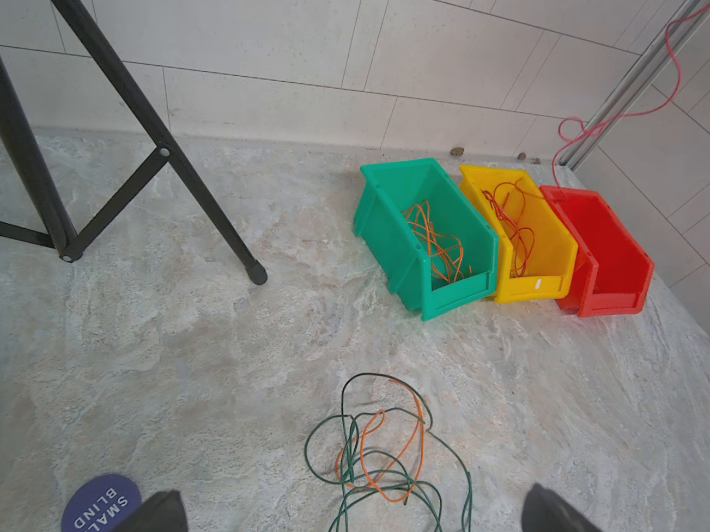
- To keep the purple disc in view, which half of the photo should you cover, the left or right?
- Right.
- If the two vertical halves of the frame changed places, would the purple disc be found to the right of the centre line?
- Yes.
